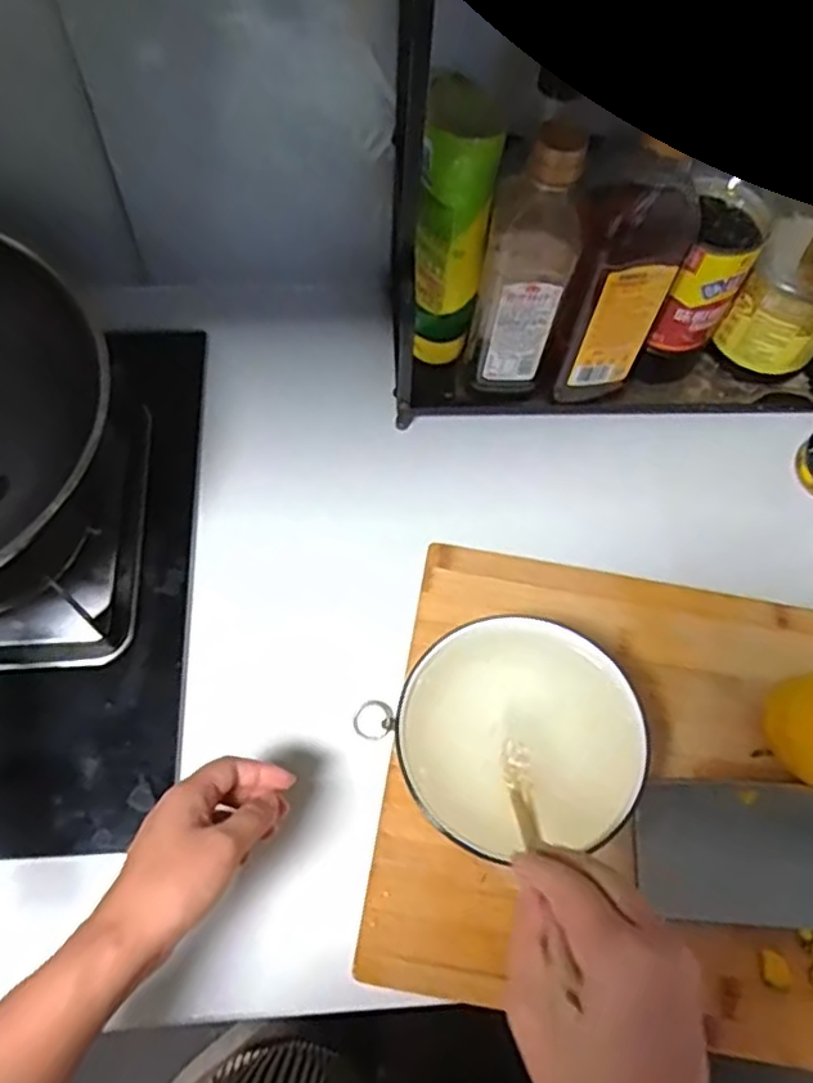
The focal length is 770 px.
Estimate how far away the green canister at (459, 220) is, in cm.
58.5
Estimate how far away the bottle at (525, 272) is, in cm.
56.5
